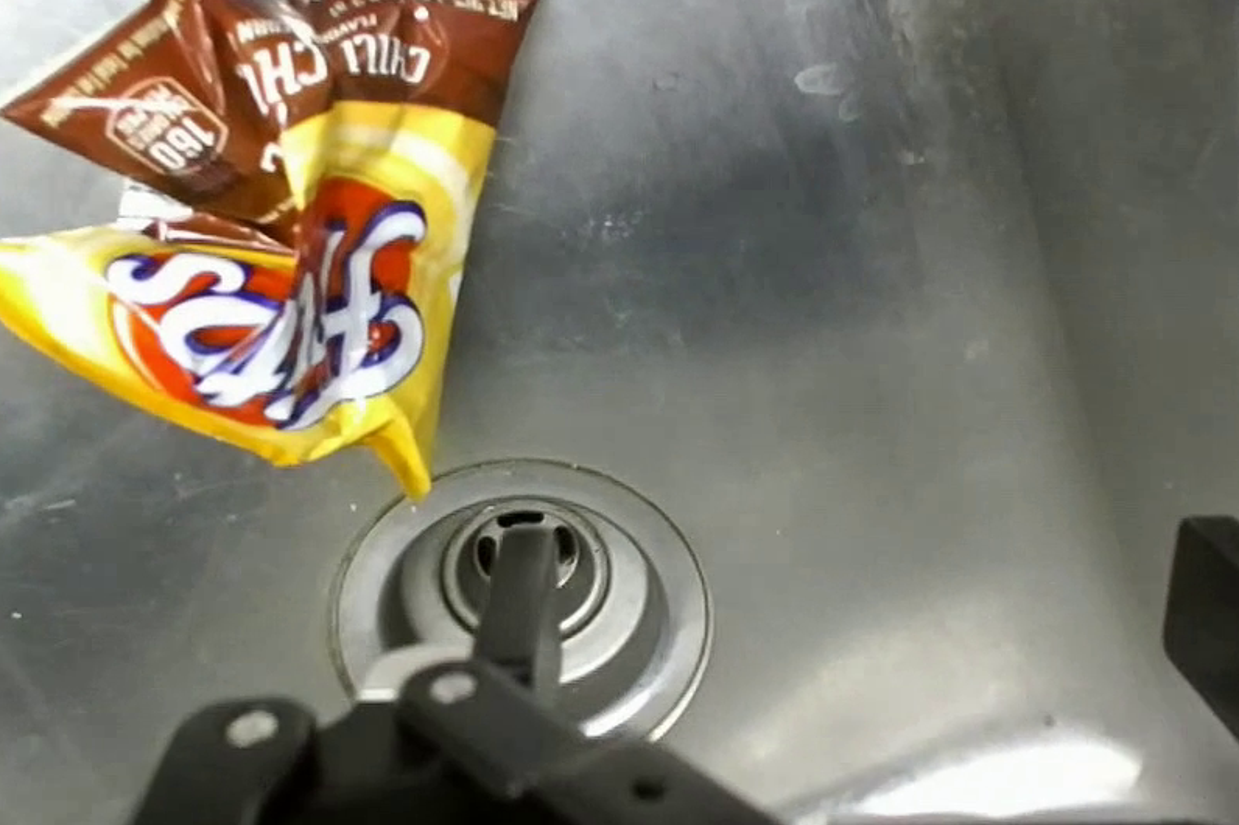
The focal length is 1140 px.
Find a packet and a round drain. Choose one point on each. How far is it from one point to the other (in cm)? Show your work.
Packet: pixel (290, 103), depth ≈ 22.1 cm
Round drain: pixel (428, 547), depth ≈ 34.5 cm
Difference in the image plane ≈ 9.8 cm
Depth difference = 34.5 - 22.1 = 12.4 cm
Total distance = √(difference in the image plane² + depth difference²) = √(9.8² + 12.4²) = 15.8 cm
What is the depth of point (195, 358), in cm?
23.3
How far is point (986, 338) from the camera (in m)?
0.32
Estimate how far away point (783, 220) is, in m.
0.30
